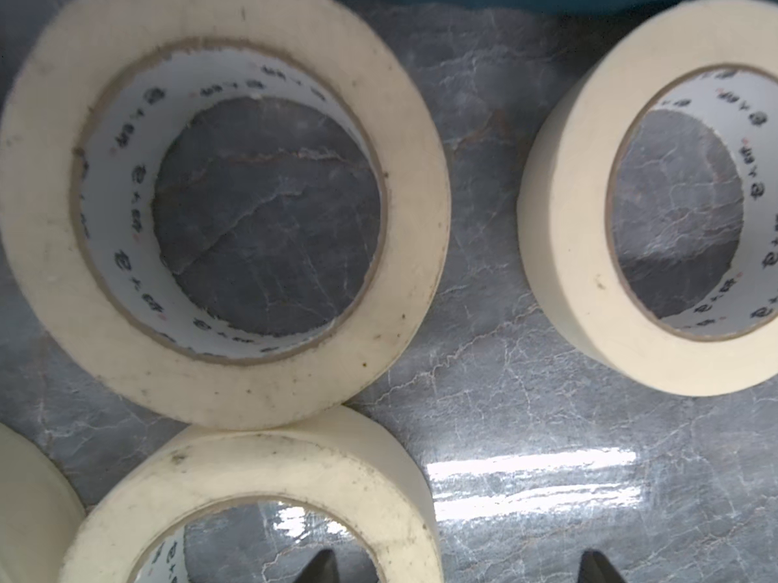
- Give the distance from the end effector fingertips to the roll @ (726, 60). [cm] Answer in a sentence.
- The roll @ (726, 60) lies roughly 15.5 cm from the fingertips.
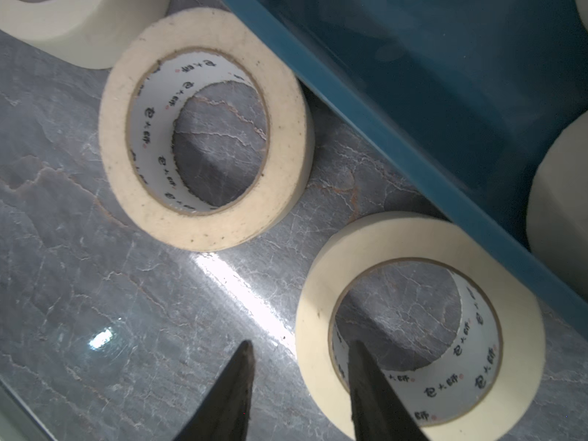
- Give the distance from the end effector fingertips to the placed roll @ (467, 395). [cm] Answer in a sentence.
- The placed roll @ (467, 395) lies roughly 9.5 cm from the fingertips.
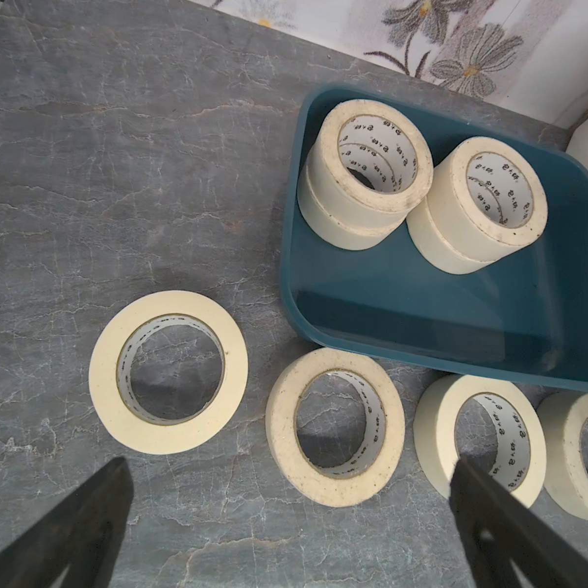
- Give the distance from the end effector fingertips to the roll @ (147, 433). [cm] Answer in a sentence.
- The roll @ (147, 433) lies roughly 18.0 cm from the fingertips.
